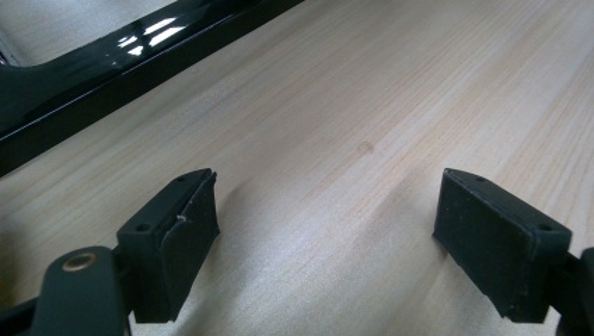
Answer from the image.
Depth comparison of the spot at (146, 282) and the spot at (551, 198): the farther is the spot at (551, 198).
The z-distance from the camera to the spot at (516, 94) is thirteen centimetres.
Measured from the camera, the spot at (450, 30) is sixteen centimetres away.
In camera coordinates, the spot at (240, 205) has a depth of eleven centimetres.
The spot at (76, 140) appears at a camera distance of twelve centimetres.
